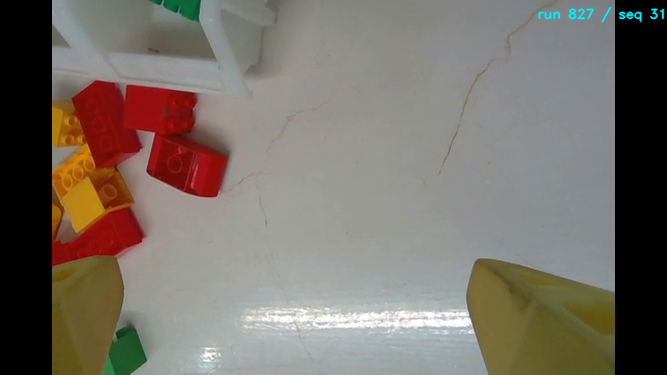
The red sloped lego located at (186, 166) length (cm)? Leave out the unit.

5.8

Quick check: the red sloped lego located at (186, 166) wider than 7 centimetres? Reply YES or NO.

NO

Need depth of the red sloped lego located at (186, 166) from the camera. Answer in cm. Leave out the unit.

29.0

